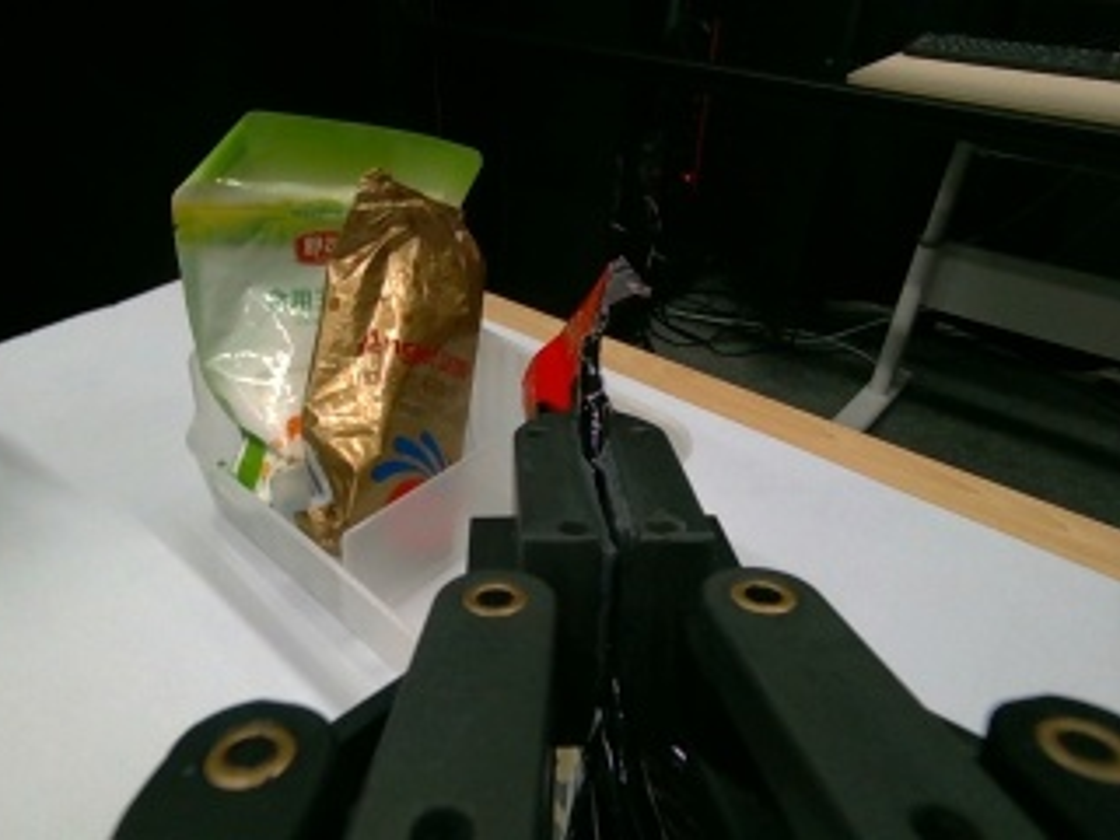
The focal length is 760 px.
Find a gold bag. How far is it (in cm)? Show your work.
Position in the image: (383, 414)
Edges: (368, 514), (423, 193)
Span in the image = √((423 - 368)² + (514 - 193)²) = 326 px
Real span ≈ 15.5 cm
Depth = focal length · real span / span in the image = 760 · 15.5 / 326 = 36.1 cm
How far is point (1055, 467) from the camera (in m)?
1.59
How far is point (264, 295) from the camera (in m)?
0.38
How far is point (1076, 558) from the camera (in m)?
0.44
